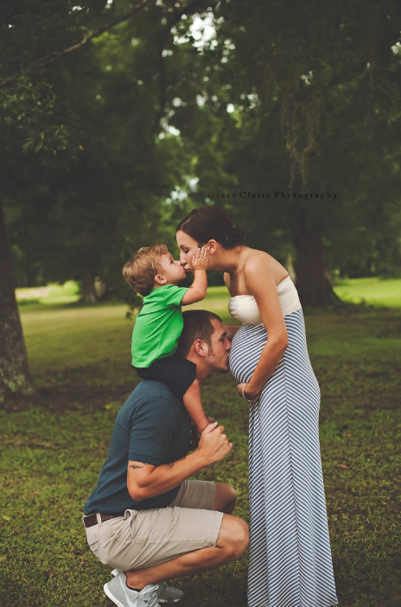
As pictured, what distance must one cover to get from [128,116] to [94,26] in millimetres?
1871

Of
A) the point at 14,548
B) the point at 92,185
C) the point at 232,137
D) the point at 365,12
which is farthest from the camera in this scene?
the point at 232,137

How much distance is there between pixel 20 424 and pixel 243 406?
3100 millimetres

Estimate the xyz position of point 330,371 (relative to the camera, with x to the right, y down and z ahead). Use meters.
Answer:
(2.27, 1.18, 10.41)

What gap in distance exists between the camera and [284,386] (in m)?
3.07

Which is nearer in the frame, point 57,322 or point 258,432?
point 258,432

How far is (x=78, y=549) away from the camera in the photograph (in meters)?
4.43

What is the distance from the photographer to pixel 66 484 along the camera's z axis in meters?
5.85

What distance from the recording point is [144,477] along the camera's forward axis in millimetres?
2809

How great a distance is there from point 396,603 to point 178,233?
8.10 feet

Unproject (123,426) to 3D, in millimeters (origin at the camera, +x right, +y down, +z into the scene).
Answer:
(-393, 626, 3031)

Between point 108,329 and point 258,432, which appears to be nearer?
point 258,432

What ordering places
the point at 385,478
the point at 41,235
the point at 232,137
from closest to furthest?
the point at 385,478 < the point at 41,235 < the point at 232,137

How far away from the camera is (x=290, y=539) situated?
3006 mm

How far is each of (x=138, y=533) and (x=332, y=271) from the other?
37754mm

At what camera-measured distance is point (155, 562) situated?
308cm

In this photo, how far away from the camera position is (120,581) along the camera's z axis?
3.19 m

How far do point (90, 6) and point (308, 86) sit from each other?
111 inches

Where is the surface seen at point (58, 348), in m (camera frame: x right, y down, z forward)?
(-3.78, 1.18, 15.84)

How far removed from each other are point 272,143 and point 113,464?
8.25 m

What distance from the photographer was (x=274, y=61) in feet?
22.4

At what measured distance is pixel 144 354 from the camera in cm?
309

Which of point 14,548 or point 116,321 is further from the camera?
point 116,321
